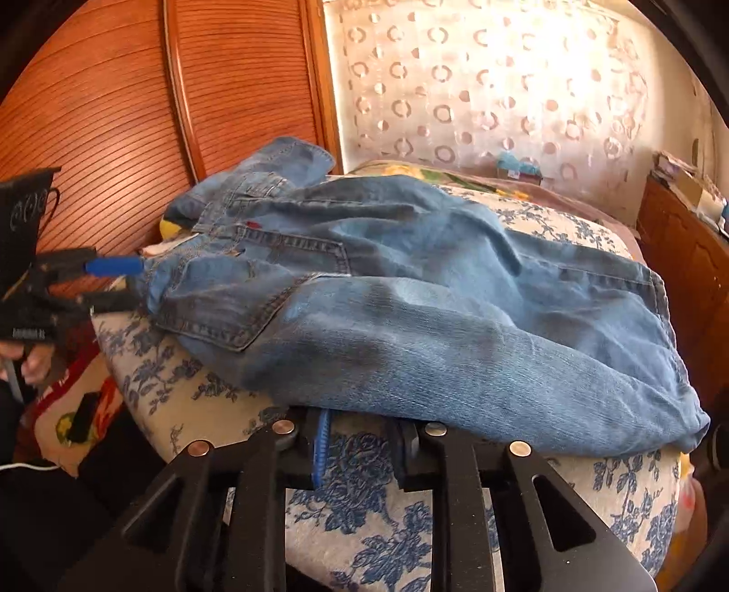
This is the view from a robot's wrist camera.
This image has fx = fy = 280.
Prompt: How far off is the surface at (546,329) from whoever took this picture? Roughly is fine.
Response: The picture puts the surface at (546,329) at a depth of 17 cm.

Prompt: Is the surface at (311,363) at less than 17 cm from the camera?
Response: yes

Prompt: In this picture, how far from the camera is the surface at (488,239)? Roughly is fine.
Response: In this image, the depth of the surface at (488,239) is roughly 21 cm.

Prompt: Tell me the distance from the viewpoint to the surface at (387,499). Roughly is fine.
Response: The camera is separated from the surface at (387,499) by 12 cm.

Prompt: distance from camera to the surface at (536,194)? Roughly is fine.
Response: From the viewpoint of this photo, the surface at (536,194) is 103 cm away.

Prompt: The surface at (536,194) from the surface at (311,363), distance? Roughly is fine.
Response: The actual distance between the surface at (536,194) and the surface at (311,363) is close to 136 cm.

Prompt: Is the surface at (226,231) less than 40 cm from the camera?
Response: yes

